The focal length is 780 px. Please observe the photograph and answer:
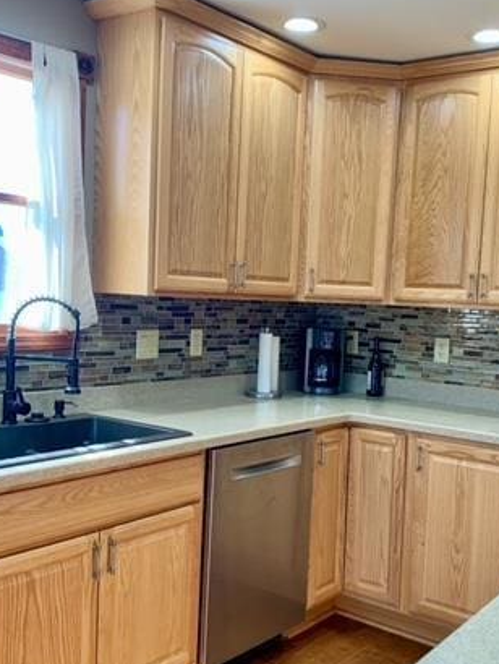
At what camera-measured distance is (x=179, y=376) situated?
3.10 metres

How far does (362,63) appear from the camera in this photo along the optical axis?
126 inches

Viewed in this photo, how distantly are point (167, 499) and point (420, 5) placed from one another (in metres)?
1.78

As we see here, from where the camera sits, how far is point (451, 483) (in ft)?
9.15

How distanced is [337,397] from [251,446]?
0.98m

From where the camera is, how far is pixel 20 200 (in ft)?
8.27

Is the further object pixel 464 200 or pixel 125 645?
pixel 464 200

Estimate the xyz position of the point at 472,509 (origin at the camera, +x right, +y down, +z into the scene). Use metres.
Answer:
(0.80, 0.63, 2.74)

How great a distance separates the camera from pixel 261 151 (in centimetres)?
301

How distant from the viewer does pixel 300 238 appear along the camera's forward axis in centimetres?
322

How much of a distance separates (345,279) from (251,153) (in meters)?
0.67

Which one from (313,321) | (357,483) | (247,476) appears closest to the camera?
(247,476)

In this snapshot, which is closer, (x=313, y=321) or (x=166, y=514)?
(x=166, y=514)

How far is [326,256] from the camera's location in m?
3.24

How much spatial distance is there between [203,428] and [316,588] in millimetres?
897

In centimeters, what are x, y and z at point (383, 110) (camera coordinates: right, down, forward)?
(55, -91, 325)

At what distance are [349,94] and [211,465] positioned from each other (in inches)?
66.7

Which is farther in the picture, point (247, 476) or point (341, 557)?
point (341, 557)

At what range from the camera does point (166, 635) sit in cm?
233

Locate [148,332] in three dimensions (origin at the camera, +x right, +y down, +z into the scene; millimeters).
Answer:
(-385, 5, 2962)

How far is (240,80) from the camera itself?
2.89 meters

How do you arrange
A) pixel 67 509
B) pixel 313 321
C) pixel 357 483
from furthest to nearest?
pixel 313 321
pixel 357 483
pixel 67 509

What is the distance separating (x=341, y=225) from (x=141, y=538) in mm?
1603
